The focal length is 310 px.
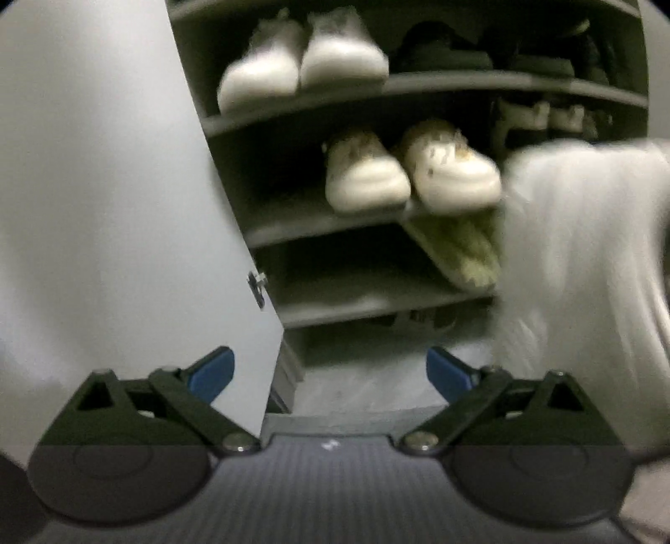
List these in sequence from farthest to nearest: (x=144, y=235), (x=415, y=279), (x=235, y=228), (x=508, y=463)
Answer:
1. (x=415, y=279)
2. (x=235, y=228)
3. (x=144, y=235)
4. (x=508, y=463)

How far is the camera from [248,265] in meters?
0.40

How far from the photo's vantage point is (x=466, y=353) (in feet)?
1.95

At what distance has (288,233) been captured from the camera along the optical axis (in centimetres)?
39.8

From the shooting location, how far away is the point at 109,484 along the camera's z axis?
0.125ft

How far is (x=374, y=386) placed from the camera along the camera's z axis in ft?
1.98

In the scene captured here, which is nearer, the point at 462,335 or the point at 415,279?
the point at 415,279

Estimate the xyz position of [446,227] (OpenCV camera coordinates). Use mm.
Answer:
(167, -69, 442)

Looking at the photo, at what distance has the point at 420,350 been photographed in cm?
64.6

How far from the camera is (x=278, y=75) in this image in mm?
267

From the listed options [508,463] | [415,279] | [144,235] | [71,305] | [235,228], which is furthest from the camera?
[415,279]

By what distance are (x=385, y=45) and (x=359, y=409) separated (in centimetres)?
69.4

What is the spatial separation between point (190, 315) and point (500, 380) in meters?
0.27

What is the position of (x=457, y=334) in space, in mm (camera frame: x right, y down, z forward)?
(263, 131, 625)

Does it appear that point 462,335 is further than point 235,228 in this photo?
Yes

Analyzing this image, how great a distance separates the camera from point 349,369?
647 millimetres

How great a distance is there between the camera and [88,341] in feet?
0.51

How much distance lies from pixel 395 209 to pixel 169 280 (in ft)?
0.88

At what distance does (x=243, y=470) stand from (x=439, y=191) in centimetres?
33.9

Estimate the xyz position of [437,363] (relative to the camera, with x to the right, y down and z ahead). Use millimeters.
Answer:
(41, 35, 116)

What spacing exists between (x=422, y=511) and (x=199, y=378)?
89 mm

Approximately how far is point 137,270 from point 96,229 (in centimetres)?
5.1

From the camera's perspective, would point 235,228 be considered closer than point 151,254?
No
